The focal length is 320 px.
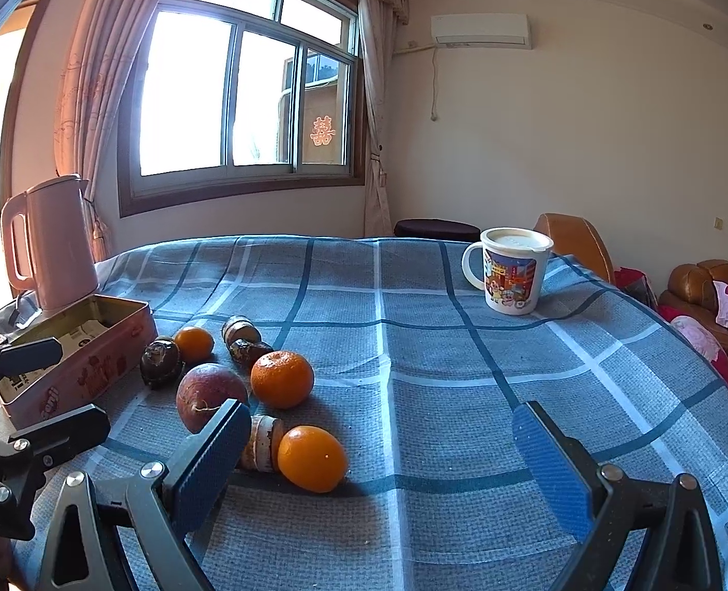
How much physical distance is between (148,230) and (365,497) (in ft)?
4.513

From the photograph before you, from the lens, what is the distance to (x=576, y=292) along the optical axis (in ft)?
1.170

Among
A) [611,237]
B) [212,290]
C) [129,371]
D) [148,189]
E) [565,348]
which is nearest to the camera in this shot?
[129,371]

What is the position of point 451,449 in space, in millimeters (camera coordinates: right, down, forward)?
(57, 101, 184)

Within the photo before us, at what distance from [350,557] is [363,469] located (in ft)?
0.198

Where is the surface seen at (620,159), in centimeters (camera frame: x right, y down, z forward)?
(184.9, -103.5, 159.9)

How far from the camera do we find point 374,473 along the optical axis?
0.166 meters

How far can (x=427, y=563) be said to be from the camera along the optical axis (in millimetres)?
108

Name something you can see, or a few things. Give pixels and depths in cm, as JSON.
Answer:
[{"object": "fruit", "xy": [281, 378], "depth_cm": 21.1}]

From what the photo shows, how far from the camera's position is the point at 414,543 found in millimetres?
119

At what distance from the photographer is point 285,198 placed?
5.877ft

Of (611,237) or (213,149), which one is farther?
(611,237)

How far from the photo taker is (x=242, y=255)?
0.487m

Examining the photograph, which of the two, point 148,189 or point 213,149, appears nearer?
point 148,189

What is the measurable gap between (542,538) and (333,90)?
2.619 m

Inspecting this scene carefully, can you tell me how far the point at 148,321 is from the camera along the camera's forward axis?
0.906 ft

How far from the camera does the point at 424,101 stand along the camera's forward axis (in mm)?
2241

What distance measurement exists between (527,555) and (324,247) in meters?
0.463
